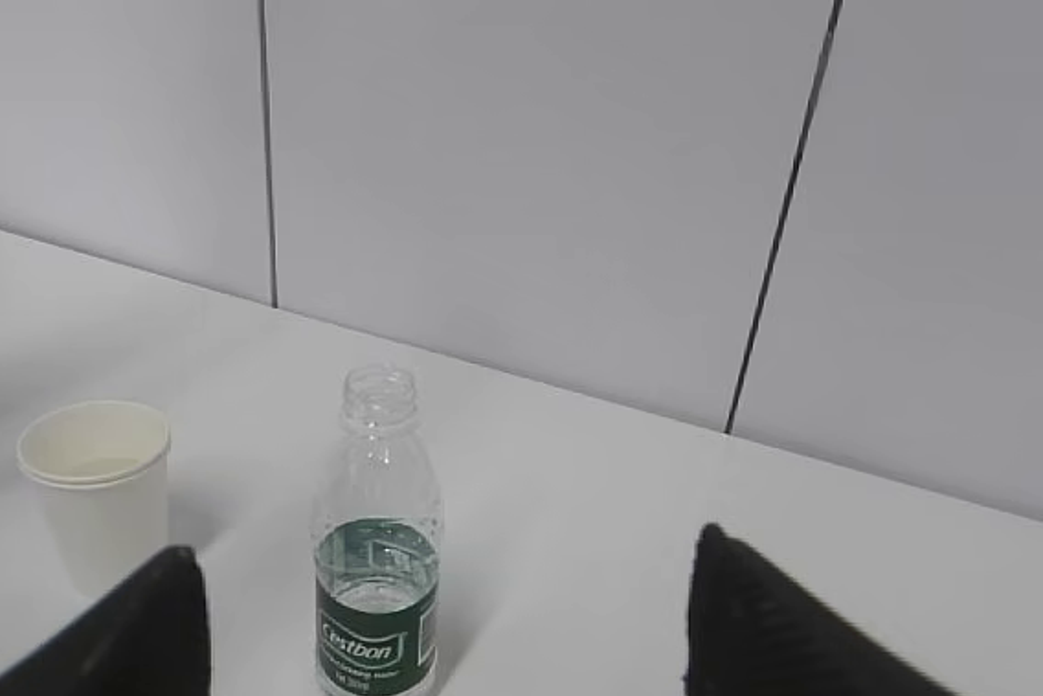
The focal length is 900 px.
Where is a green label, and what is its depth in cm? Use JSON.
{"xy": [375, 652], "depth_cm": 40.5}
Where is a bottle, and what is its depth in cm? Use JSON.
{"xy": [379, 504], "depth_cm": 37.9}
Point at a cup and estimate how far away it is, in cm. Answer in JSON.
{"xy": [94, 454], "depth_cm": 50.3}
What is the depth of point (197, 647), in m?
0.11
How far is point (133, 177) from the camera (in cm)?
85.6
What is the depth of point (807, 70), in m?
0.55
